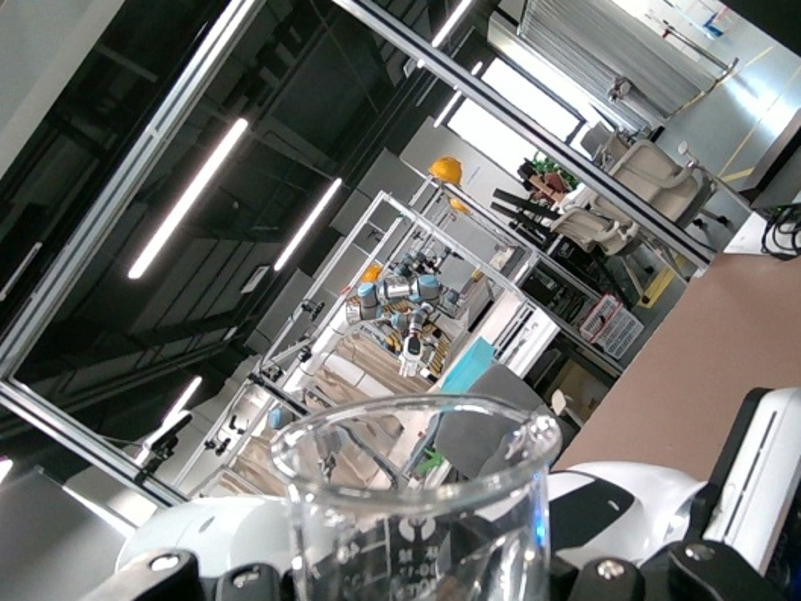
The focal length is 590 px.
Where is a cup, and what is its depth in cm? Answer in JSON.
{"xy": [411, 568], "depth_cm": 9.2}
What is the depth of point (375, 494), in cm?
9.3
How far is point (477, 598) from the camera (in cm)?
9.3
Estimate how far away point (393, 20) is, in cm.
121.7
